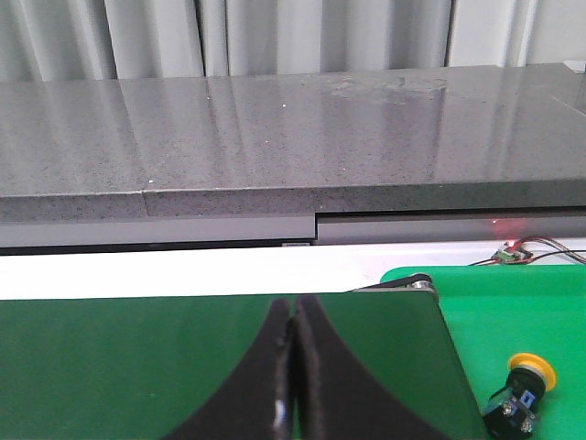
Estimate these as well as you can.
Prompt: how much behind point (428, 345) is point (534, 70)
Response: roughly 70.4 centimetres

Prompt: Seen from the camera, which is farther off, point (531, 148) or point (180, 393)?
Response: point (531, 148)

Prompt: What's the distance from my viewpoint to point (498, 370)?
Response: roughly 43.5 centimetres

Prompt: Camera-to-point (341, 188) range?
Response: roughly 57.8 centimetres

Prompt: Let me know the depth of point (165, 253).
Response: roughly 62.2 centimetres

